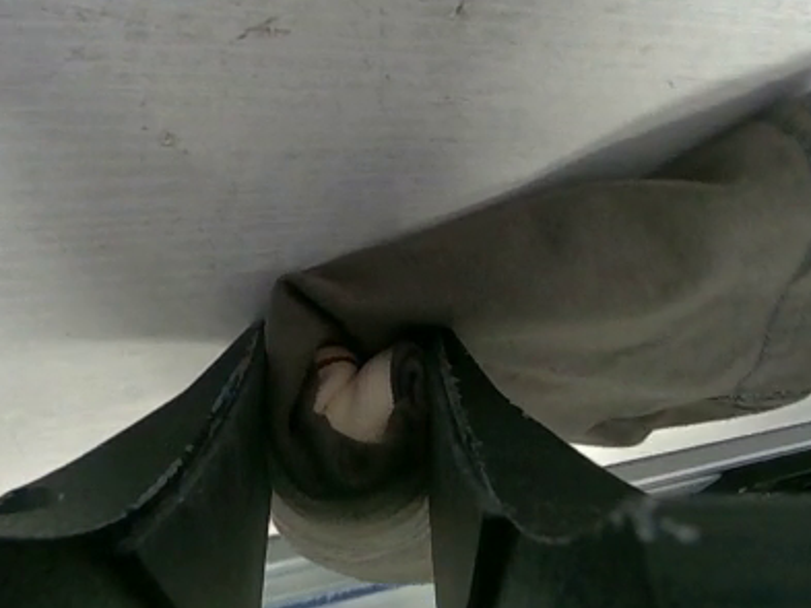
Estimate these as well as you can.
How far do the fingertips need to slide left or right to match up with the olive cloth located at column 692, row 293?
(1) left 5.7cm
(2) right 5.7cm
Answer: (2) right 5.7cm
